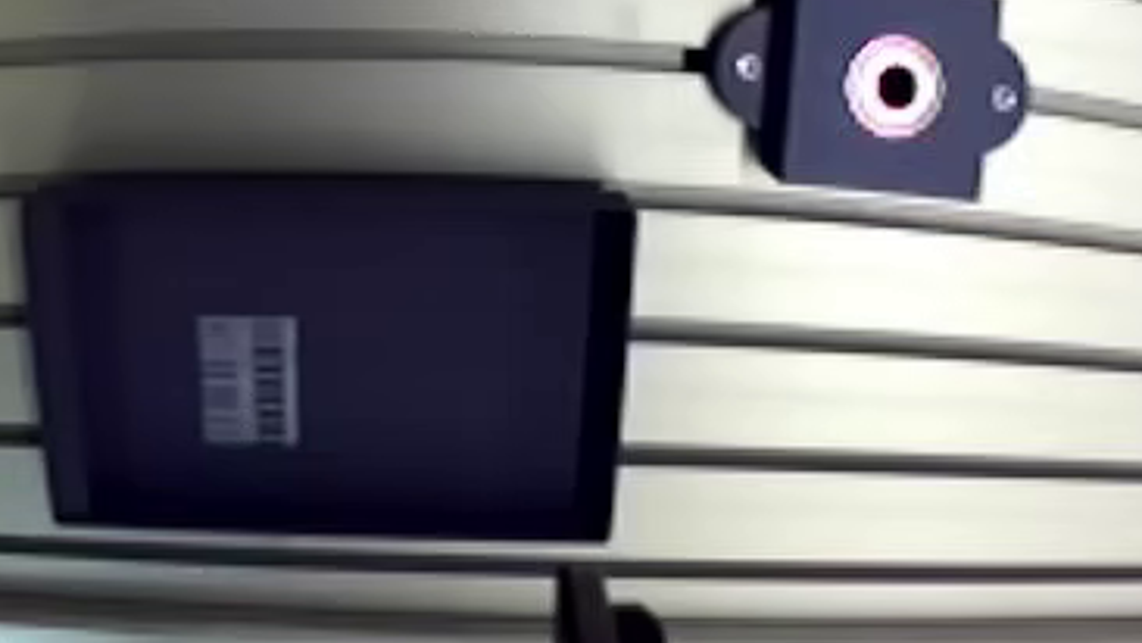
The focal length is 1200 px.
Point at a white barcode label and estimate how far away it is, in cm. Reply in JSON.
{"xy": [241, 341], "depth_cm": 42.9}
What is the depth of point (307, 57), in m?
0.40
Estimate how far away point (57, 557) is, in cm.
47.5
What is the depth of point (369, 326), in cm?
42.7
